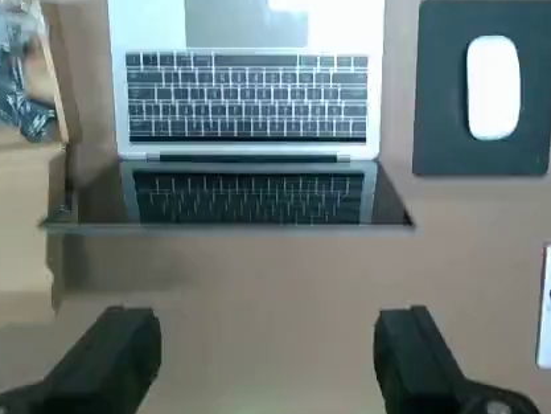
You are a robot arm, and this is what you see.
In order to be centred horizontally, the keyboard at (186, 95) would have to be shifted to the right.
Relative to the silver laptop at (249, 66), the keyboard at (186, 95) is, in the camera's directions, 3 inches left, 1 inch down and 0 inches forward.
